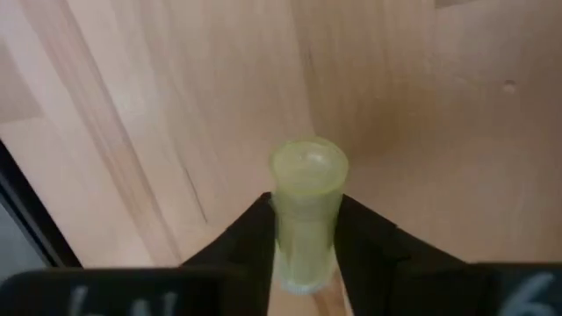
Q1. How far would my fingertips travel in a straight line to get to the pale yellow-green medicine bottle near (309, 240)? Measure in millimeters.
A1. 15 mm

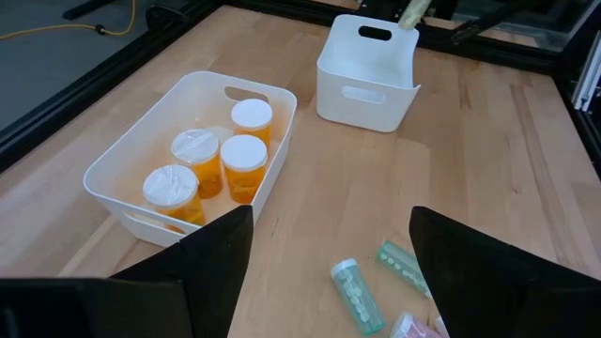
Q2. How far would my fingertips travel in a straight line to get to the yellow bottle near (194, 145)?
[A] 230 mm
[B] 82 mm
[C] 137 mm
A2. [A] 230 mm

